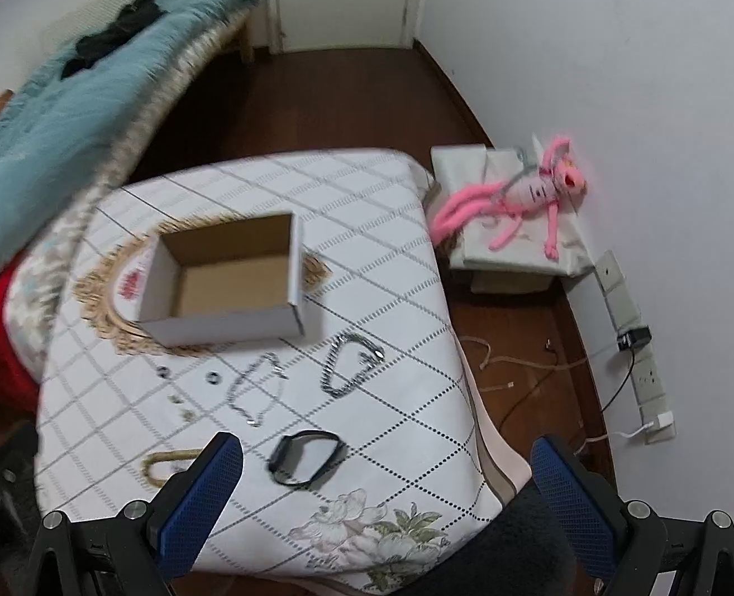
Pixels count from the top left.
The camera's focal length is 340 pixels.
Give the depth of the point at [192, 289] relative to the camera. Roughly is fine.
About 39 centimeters from the camera.

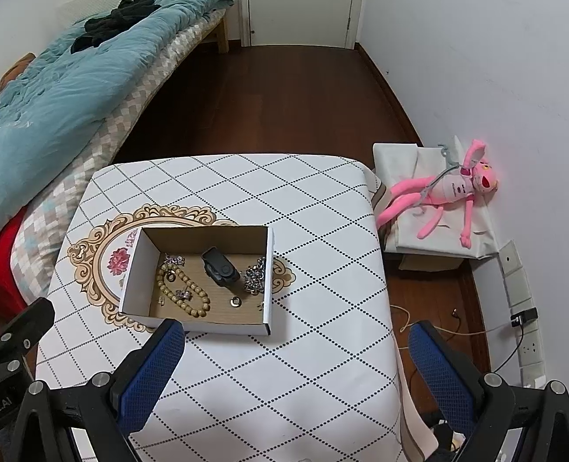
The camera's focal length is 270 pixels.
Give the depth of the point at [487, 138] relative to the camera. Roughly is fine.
About 62 centimeters from the camera.

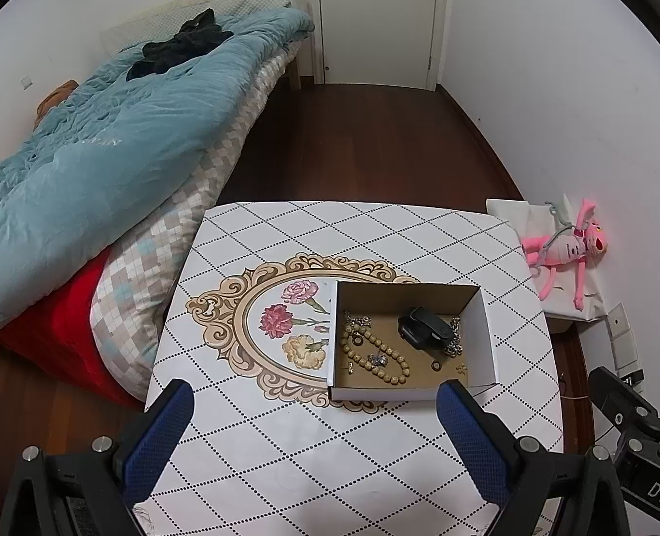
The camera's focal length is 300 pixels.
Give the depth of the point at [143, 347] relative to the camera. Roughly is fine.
About 37 centimeters from the camera.

